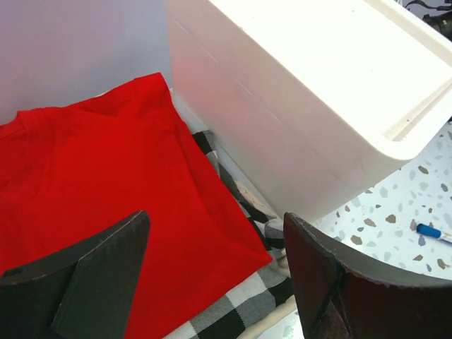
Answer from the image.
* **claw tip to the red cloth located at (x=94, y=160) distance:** 243 millimetres
